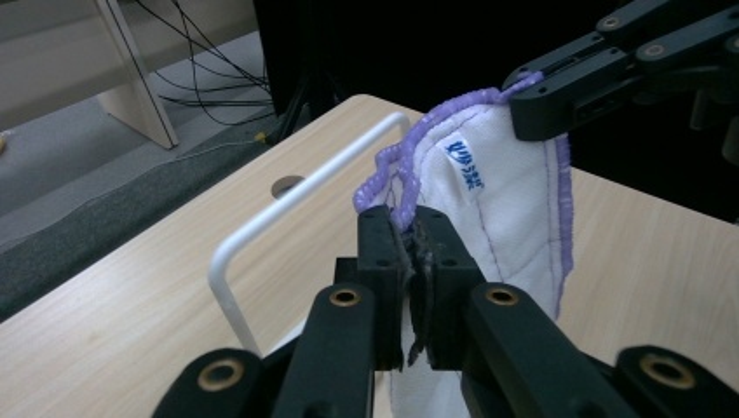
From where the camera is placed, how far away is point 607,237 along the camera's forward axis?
41.1cm

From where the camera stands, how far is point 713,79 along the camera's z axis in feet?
0.41

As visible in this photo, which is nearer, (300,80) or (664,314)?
(664,314)

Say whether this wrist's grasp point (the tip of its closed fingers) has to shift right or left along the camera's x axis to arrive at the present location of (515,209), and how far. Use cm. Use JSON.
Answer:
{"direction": "right", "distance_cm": 5.2}

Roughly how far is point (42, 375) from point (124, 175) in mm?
1386

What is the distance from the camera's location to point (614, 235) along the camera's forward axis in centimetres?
41.3

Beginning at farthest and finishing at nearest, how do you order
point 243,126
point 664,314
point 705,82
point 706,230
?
point 243,126 > point 706,230 > point 664,314 > point 705,82

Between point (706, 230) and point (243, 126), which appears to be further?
point (243, 126)

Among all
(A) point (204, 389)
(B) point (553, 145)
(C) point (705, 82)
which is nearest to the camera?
(A) point (204, 389)

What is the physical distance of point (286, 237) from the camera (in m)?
0.42

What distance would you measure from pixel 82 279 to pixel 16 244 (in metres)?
1.21

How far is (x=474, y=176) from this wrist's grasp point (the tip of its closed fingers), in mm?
52

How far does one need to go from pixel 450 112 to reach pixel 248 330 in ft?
0.88

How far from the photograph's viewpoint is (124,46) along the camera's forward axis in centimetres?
130.8

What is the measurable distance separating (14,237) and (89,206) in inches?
8.91

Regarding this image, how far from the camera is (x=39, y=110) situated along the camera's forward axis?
1.20 metres

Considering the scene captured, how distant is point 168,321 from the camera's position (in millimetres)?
350

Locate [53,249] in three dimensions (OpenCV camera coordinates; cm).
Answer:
(-102.6, 13.2, 121.6)

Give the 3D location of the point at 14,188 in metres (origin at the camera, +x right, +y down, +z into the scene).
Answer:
(-1.349, -0.078, 1.428)

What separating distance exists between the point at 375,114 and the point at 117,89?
1.48m

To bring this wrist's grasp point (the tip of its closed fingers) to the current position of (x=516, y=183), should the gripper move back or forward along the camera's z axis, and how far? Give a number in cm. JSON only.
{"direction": "forward", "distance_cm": 4.3}

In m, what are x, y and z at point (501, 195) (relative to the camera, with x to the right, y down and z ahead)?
(0.054, -0.006, 0.156)

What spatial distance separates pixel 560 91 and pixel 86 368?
402 millimetres

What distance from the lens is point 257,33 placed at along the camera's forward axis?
2323 millimetres

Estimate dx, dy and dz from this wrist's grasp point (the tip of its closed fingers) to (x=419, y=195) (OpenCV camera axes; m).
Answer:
(0.007, -0.012, 0.015)

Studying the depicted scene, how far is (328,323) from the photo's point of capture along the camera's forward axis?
0.06 metres
